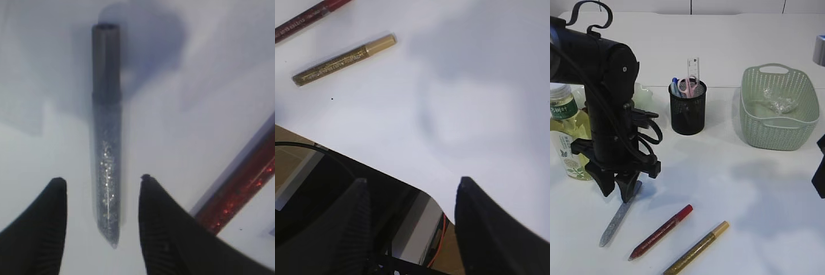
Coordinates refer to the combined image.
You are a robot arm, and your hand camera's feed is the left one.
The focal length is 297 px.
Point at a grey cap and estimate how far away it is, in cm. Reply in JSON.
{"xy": [106, 63], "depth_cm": 13.1}
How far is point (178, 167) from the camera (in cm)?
17.1
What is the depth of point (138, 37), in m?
0.134
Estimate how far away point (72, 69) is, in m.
0.142
